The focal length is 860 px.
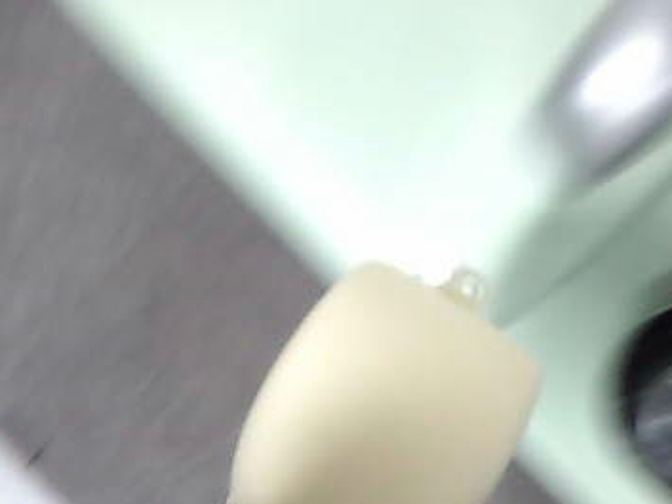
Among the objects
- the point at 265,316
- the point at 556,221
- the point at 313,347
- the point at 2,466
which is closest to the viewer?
the point at 313,347

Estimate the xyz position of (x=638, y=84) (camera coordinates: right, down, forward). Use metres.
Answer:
(0.055, -0.030, 0.157)

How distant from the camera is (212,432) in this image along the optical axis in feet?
1.002

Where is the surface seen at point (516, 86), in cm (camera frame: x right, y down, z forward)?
(4.0, -3.6, 19.2)

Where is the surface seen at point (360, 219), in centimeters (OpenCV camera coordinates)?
(0.6, -0.8, 20.6)

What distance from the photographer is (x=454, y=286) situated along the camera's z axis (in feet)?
0.422

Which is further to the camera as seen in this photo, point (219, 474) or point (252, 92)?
point (219, 474)

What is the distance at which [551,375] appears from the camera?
0.229 m

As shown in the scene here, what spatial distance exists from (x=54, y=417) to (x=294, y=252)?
11.0 cm

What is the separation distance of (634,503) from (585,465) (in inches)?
0.65

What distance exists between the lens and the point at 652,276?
0.222 meters

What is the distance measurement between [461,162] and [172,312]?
14.6cm

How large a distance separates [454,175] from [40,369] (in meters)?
0.190

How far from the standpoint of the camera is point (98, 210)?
0.310 metres

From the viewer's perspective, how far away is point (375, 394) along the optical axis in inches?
4.15

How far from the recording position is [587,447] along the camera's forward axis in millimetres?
228

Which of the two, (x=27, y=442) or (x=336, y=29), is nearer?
(x=336, y=29)

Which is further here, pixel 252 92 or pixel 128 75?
pixel 128 75

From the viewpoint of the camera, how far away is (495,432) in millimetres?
108

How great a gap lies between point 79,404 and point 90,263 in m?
0.052

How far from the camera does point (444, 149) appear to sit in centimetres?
19.8

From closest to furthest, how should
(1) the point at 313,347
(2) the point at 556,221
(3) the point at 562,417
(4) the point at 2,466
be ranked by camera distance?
(1) the point at 313,347, (2) the point at 556,221, (3) the point at 562,417, (4) the point at 2,466

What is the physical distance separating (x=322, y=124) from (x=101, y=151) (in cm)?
13.1
